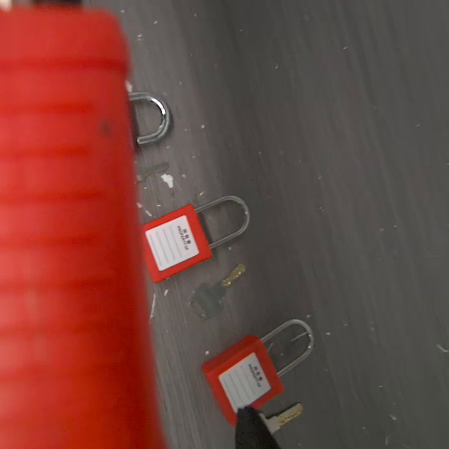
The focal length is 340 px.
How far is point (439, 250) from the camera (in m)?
0.302
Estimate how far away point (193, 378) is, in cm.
24.7
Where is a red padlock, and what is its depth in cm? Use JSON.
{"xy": [242, 376], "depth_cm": 23.4}
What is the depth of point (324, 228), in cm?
28.0
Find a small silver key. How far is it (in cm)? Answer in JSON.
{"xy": [296, 410], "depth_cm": 26.0}
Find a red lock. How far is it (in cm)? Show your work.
Pixel: (178, 248)
Endpoints: (183, 207), (207, 259)
Span in pixels = sqrt((207 - 183)^2 + (259 - 207)^2) = 57 px
Real span: about 3.8 cm
Depth = focal length * real span / span in pixels = 340 * 3.8 / 57 = 22.7 cm
